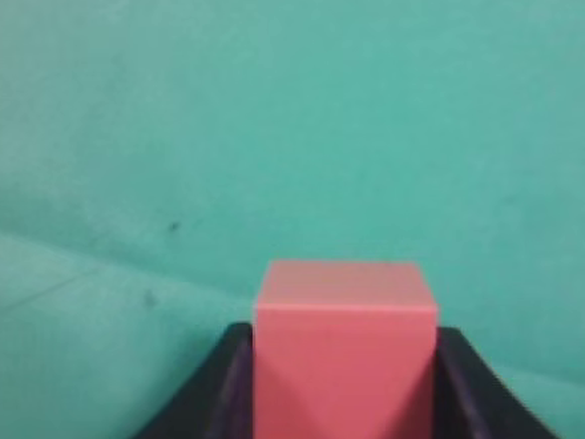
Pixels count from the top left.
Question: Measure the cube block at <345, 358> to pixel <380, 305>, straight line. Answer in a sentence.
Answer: The distance from the cube block at <345, 358> to pixel <380, 305> is 0.4 in.

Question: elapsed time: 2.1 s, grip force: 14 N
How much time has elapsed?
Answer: 2.1 s

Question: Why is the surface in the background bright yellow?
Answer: It's actually teal green, not yellow.

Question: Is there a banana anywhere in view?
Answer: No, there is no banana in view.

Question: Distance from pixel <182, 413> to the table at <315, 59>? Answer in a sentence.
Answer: The distance from the table at <315, 59> to pixel <182, 413> is 5.5 in.

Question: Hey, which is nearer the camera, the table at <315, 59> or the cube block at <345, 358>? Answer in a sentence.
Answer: Comparing the table at <315, 59> and the cube block at <345, 358>, the smaller distance from the camera belongs to the cube block.

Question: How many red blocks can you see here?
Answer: There is one red block.

